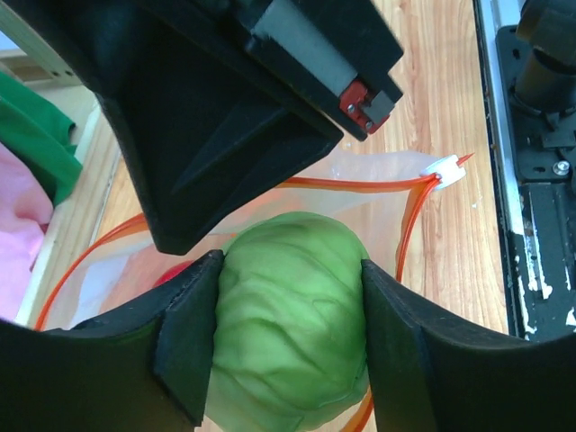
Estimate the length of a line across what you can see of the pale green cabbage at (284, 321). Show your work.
True size ≈ 5.2 cm
Endpoints: (217, 321), (364, 321)
Size in the image = 364 − 217 = 147 px
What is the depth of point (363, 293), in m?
0.132
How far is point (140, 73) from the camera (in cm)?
7.6
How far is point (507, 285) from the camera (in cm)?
31.4
